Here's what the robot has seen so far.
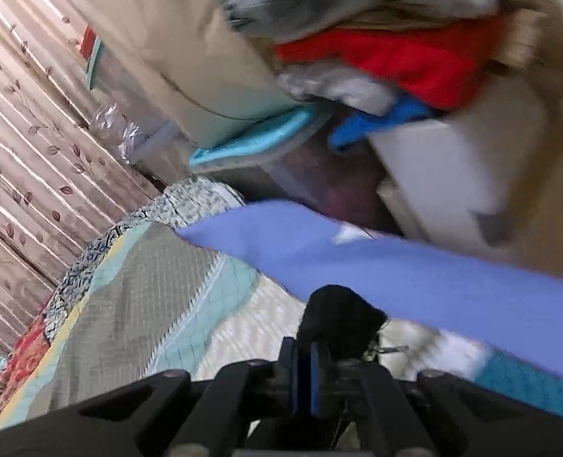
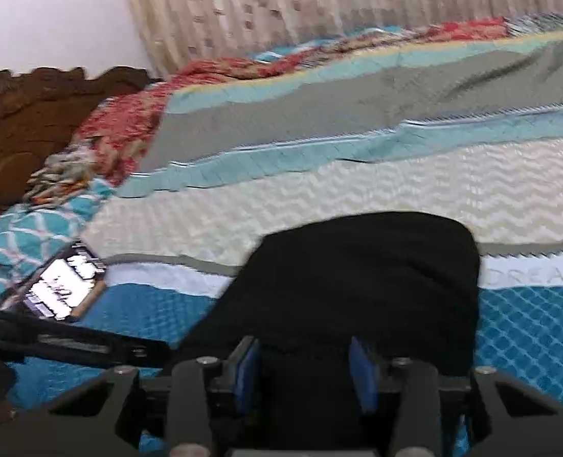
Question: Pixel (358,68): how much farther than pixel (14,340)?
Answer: 674 mm

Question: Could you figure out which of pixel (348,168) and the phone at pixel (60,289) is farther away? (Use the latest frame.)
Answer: Pixel (348,168)

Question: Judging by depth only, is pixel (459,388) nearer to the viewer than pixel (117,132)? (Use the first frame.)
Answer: Yes

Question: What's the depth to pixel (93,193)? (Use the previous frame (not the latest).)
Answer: 1218 mm

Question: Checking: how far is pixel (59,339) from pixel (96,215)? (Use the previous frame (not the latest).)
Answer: 685 mm

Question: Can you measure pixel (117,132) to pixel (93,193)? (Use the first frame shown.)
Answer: 225 mm

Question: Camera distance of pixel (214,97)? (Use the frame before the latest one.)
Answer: 478 mm

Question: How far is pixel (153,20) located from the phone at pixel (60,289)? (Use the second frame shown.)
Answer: 1392 mm

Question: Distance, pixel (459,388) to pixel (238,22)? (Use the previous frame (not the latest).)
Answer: 304 mm

